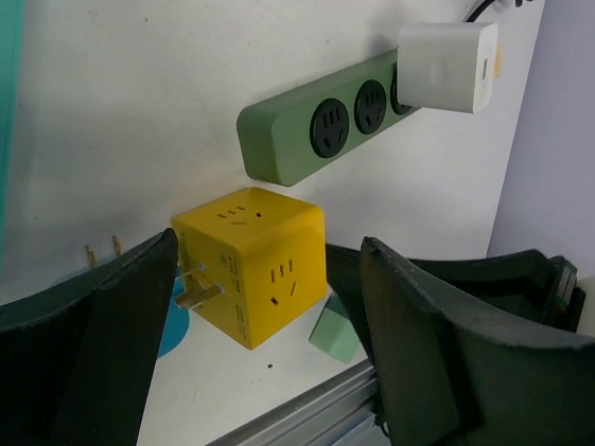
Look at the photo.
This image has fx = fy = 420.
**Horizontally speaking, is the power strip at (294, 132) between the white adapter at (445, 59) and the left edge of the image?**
Yes

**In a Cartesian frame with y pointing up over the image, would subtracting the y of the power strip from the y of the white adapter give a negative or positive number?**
Positive

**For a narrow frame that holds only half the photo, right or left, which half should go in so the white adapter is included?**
Right

